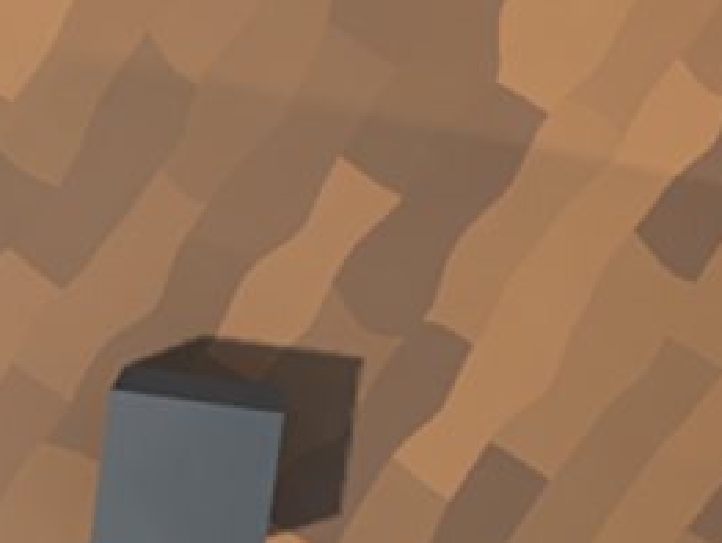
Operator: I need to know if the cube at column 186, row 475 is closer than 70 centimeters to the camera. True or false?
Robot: true
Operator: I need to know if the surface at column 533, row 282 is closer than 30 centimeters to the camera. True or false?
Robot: false
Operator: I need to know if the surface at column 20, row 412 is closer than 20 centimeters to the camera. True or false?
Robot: false
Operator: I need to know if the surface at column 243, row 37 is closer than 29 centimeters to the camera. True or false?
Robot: false
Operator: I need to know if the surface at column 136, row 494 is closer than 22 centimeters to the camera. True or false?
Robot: false
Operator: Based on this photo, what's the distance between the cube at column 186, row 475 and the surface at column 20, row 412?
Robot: 0.060 meters
